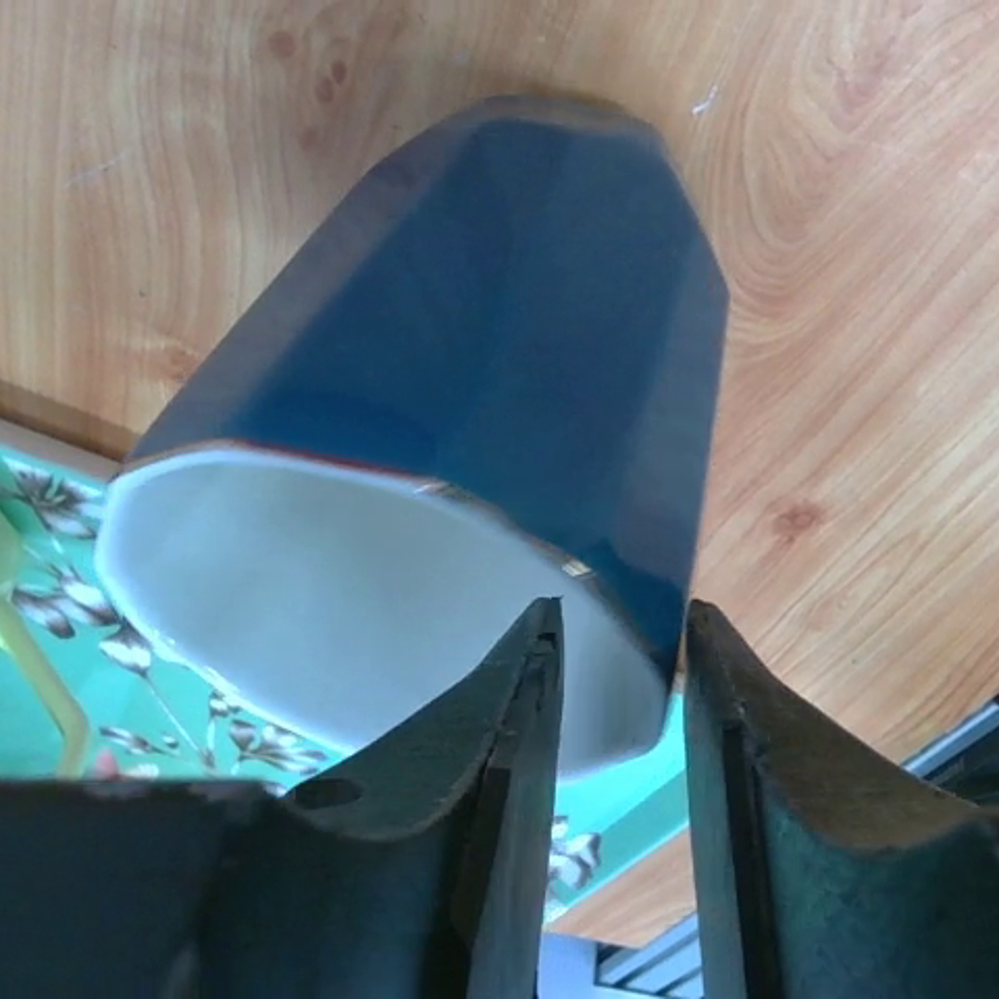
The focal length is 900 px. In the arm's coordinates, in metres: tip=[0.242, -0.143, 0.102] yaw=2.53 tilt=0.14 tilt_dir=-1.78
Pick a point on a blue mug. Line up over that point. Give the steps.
Blue mug: pixel (417, 463)
Going straight down, the gripper lands at: (623, 613)
Error right in the image ≈ -0.026 m
Error up in the image ≈ 0.040 m
Image right, in the arm's axes = (cos(yaw), sin(yaw)) = (cos(2.53), sin(2.53)) = (-0.819, 0.574)
Image up, in the arm's axes = (-sin(yaw), cos(yaw)) = (-0.574, -0.819)
Move = error right × image right + error up × image up = -0.026 × (-0.819, 0.574) + 0.040 × (-0.574, -0.819) = (-0.002, -0.048) m
New position = tip + move = (0.242, -0.143) + (-0.002, -0.048) = (0.240, -0.191) m
Distance to move = √((-0.002)² + (-0.048)²) = 0.048 m
Lined up already (within 0.02 m)? 0.048 ≥ 0.02, so no
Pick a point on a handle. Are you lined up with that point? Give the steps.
Handle: pixel (17, 644)
Going straight down, the gripper lands at: (623, 613)
Error right in the image ≈ -0.169 m
Error up in the image ≈ -0.082 m
Image right, in the arm's axes = (cos(yaw), sin(yaw)) = (cos(2.53), sin(2.53)) = (-0.819, 0.574)
Image up, in the arm's axes = (-sin(yaw), cos(yaw)) = (-0.574, -0.819)
Move = error right × image right + error up × image up = -0.169 × (-0.819, 0.574) + (-0.082) × (-0.574, -0.819) = (0.185, -0.030) m
New position = tip + move = (0.242, -0.143) + (0.185, -0.030) = (0.427, -0.173) m
Distance to move = √(0.185² + (-0.030)²) = 0.187 m
Lined up (within 0.02 m)? 0.187 ≥ 0.02, so no
